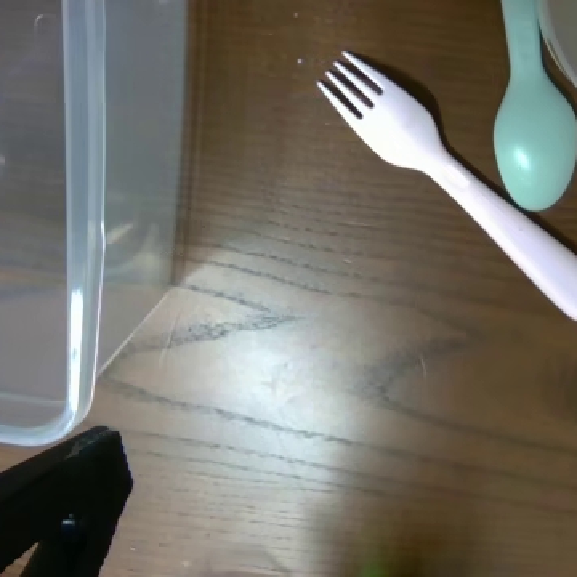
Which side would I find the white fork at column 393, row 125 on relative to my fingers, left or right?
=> Right
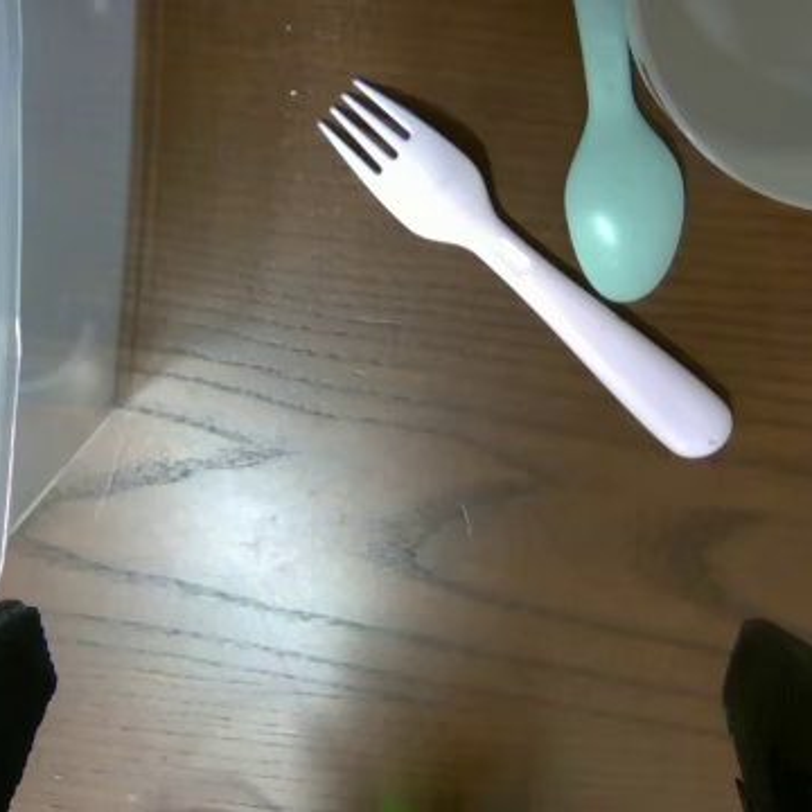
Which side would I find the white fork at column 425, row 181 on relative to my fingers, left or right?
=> Right
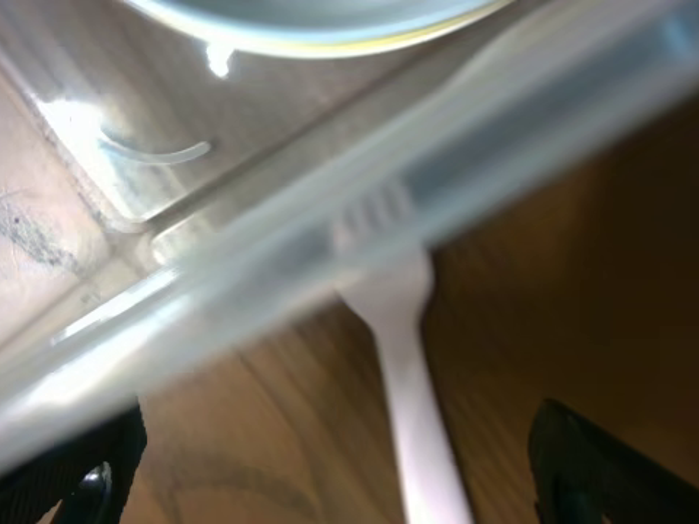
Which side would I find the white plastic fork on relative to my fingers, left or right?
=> Right
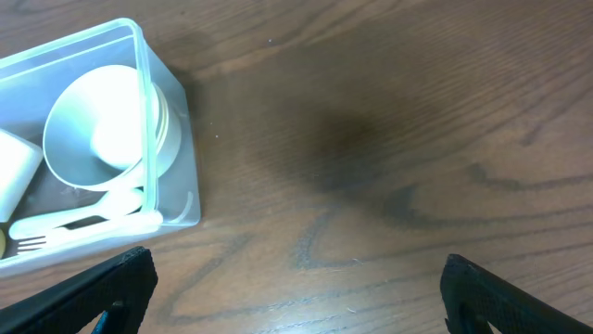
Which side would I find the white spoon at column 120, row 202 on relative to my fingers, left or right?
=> Left
